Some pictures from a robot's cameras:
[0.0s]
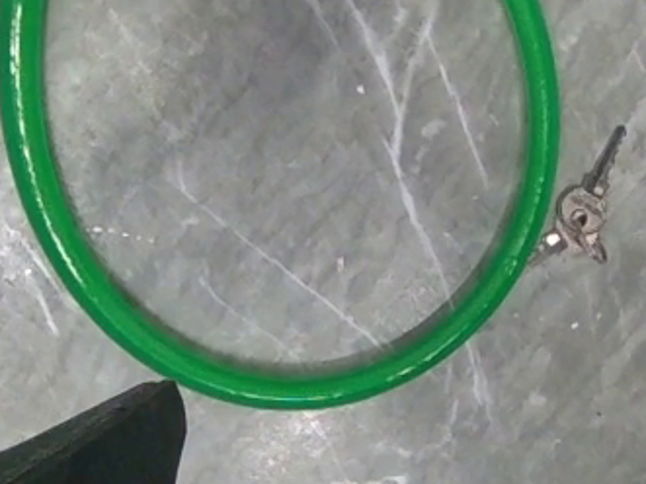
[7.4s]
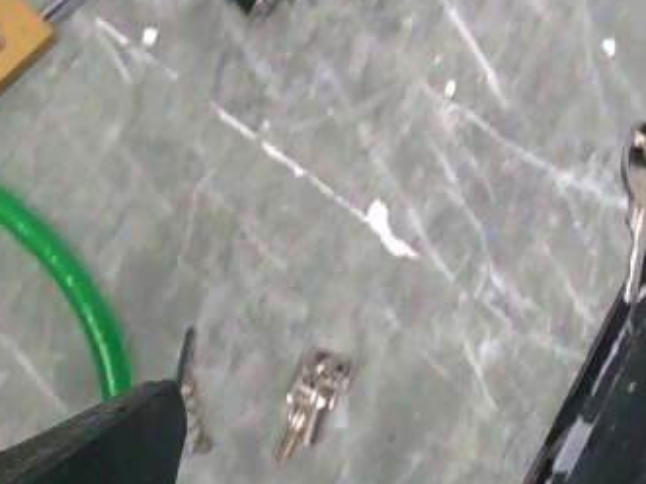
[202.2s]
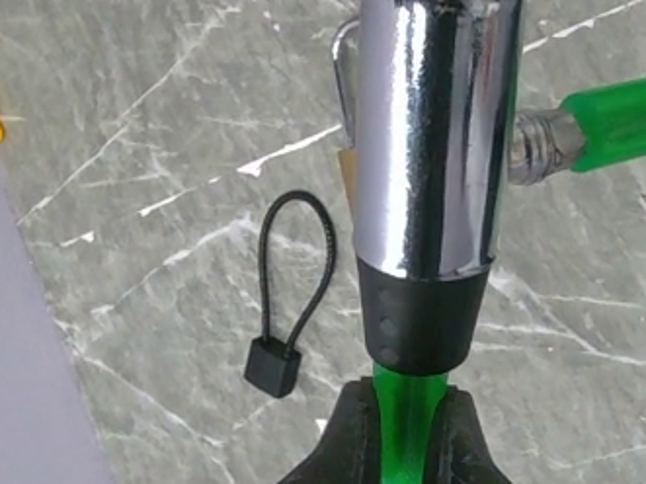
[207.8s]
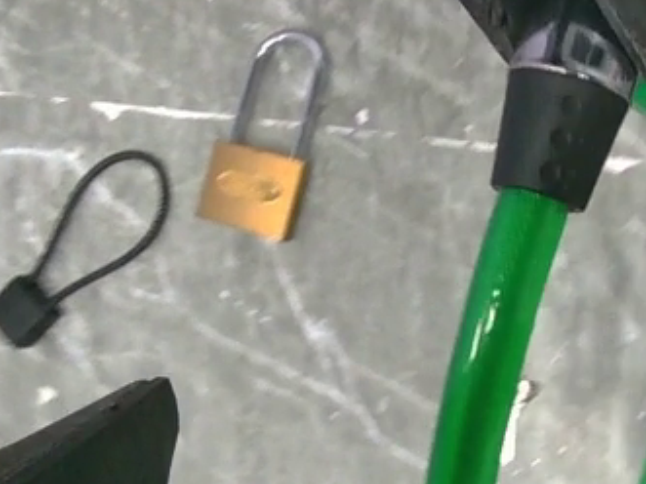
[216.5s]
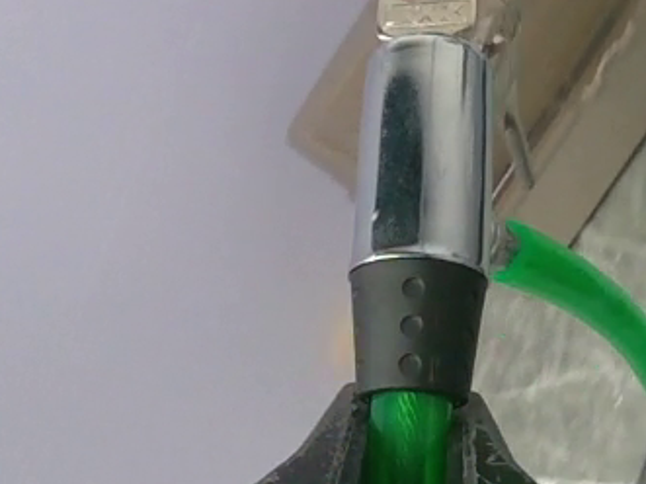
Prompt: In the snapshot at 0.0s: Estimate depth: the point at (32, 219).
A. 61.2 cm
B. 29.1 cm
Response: B. 29.1 cm

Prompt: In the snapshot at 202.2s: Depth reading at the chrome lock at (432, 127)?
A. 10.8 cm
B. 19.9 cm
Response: A. 10.8 cm

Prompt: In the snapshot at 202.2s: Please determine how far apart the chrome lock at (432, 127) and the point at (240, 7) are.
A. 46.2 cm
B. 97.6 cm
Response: A. 46.2 cm

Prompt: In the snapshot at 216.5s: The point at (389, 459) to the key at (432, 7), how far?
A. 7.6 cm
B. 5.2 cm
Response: A. 7.6 cm

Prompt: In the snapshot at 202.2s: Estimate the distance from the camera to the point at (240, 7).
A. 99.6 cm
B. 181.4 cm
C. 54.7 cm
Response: C. 54.7 cm

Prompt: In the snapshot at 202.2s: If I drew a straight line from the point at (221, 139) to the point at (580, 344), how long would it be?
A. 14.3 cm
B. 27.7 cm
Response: B. 27.7 cm

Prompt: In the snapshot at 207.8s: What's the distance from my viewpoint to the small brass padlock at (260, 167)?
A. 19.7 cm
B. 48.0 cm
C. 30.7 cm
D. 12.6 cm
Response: B. 48.0 cm

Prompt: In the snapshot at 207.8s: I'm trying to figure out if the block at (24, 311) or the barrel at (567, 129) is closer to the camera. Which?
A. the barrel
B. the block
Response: A. the barrel

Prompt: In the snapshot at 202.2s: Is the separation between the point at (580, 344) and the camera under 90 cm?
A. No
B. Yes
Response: B. Yes

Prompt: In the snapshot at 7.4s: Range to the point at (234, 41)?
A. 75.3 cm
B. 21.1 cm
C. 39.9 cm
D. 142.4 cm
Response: C. 39.9 cm

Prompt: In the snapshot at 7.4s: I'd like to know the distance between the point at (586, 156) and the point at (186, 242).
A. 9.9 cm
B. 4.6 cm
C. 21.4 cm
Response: C. 21.4 cm

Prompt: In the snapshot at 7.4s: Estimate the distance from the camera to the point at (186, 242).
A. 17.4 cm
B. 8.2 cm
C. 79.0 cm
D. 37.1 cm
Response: D. 37.1 cm

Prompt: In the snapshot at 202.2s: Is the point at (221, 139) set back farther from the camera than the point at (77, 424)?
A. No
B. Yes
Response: A. No

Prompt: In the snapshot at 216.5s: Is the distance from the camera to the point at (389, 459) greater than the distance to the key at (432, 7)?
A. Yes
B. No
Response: B. No

